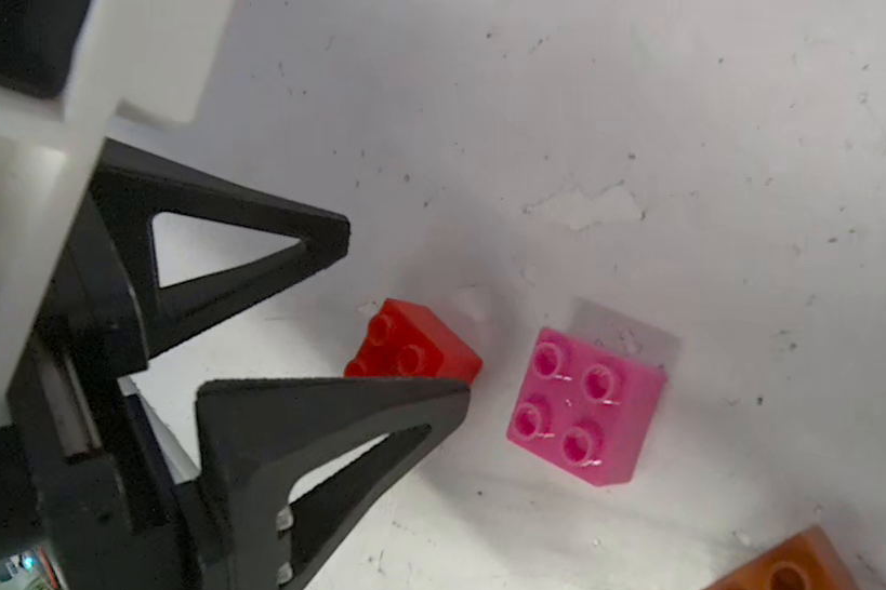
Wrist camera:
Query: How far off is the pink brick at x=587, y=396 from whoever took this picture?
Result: 7.3 in
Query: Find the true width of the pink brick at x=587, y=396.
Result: 1.4 in
